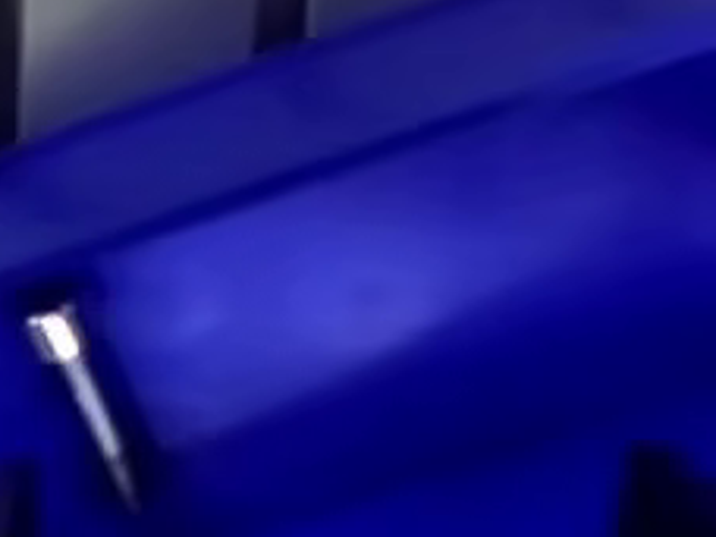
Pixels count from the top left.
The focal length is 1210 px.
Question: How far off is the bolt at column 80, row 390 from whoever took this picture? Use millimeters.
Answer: 217

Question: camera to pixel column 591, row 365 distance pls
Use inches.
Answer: 9.4

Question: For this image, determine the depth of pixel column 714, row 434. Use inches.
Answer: 9.0

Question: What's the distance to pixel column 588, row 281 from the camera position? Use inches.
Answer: 9.1

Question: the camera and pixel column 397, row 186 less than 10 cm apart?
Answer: nope

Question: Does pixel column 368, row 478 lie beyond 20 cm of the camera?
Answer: yep

